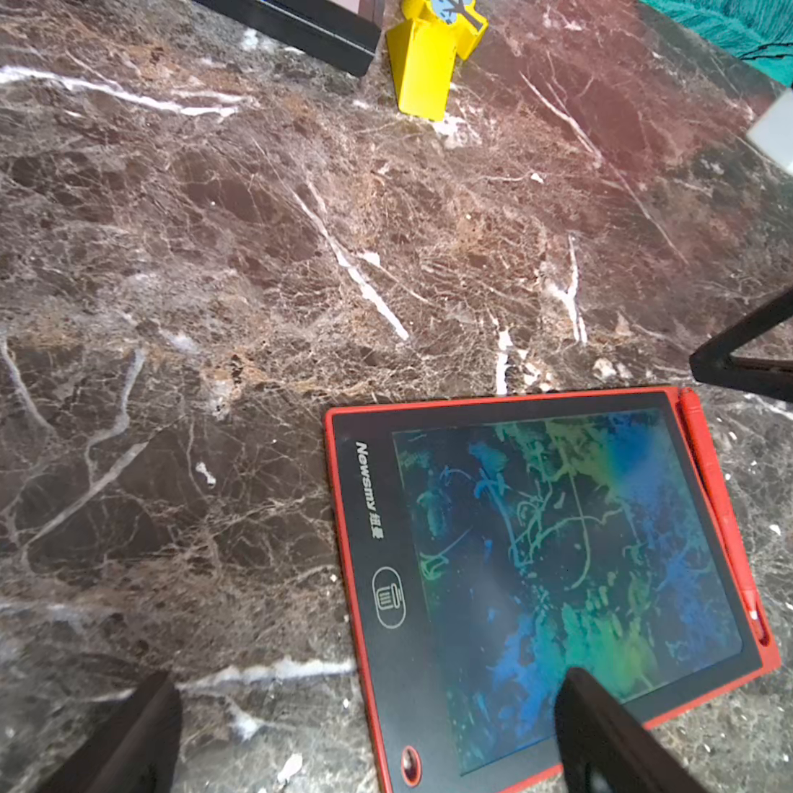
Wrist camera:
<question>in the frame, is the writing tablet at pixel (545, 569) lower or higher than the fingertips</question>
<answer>higher</answer>
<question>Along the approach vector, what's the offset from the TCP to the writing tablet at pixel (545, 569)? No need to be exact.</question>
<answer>around 10 cm</answer>
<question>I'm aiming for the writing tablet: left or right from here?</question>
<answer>right</answer>
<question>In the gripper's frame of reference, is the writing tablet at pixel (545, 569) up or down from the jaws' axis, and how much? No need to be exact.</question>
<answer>6 cm down</answer>
